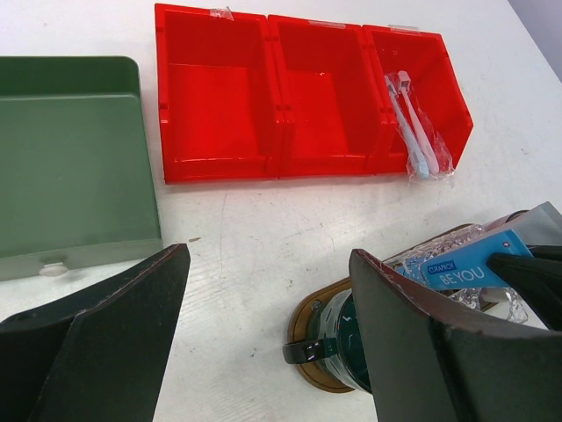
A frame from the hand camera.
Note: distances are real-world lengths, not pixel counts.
The segment joining the point at (544, 131) and the point at (446, 127) has a length of two hundred sixty-one millimetres.
Measured from the camera, the farther of the point at (544, 131) and the point at (253, 349) is the point at (544, 131).
Along the optical axis, the point at (446, 127) lies beyond the point at (195, 362) by one hundred thirteen millimetres.
Between the point at (261, 34) and the point at (388, 400), the lens is nearest to the point at (388, 400).
Going straight from the point at (239, 306) to the point at (261, 34) covers two hundred ninety-two millimetres.
The point at (239, 306) sits three hundred fifty-seven millimetres from the camera.
The straight-line distance between the point at (388, 400) and the point at (253, 349) is two hundred seventy-two millimetres.
